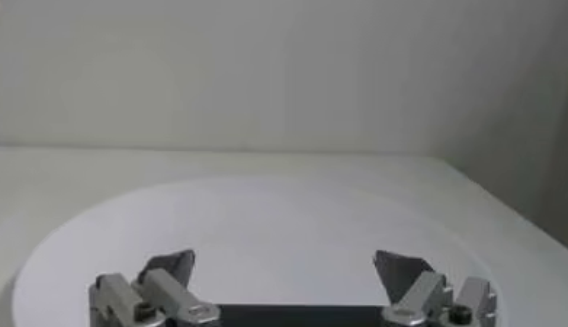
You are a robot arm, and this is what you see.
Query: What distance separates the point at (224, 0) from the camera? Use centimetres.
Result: 59.4 centimetres.
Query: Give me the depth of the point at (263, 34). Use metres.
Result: 0.615 metres.
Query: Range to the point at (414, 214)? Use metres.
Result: 0.429 metres.
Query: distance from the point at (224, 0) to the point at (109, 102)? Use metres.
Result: 0.203 metres.
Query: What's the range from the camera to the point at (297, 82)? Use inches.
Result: 25.3 inches.
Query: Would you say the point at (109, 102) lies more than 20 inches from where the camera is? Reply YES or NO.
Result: YES.
